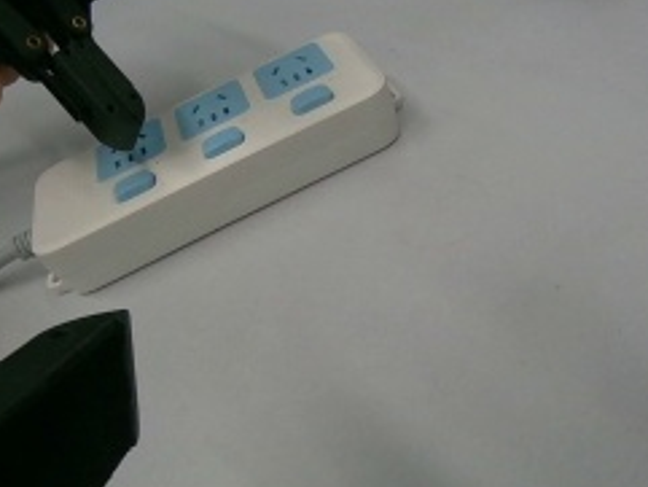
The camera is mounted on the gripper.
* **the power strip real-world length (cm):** 16.4
